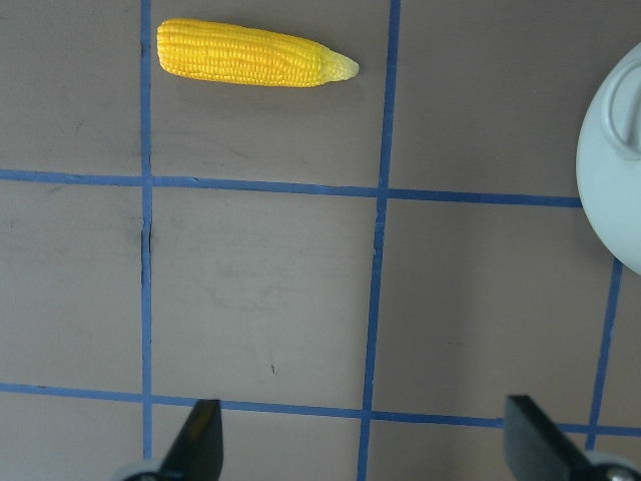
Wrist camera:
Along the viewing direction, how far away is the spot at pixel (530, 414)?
0.130 m.

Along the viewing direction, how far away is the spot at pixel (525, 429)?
0.130 m.

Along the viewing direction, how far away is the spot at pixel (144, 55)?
0.458 m.

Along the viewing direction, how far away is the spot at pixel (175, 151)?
0.470 m.

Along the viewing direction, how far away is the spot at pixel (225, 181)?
0.472 m.

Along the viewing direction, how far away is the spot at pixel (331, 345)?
0.491 m.

